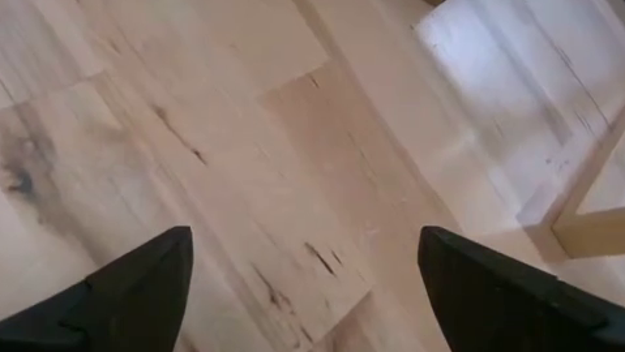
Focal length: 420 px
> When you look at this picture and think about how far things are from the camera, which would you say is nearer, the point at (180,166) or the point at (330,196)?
point at (180,166)
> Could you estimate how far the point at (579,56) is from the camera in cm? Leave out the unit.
30.0
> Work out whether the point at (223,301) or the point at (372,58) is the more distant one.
point at (372,58)
